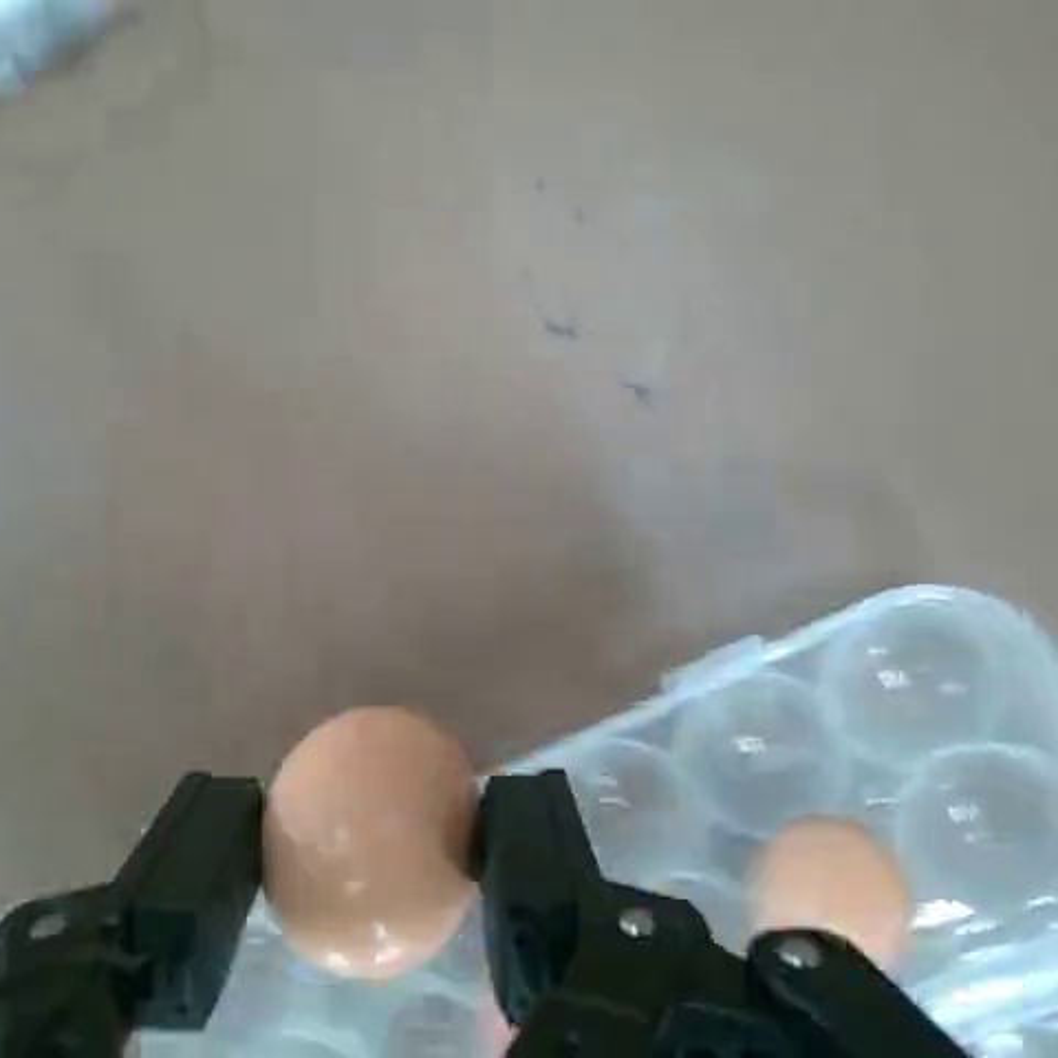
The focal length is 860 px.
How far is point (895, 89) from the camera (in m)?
0.258
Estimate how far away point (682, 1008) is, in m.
0.084
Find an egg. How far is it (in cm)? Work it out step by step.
Location: (371, 803)
Edges: (369, 708), (369, 977)
Size in pixels = 977 − 708 = 269 px
True size ≈ 3.9 cm
Distance = focal length × true size ÷ size in pixels = 860 × 3.9 ÷ 269 = 12.5 cm
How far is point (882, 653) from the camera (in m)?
0.259
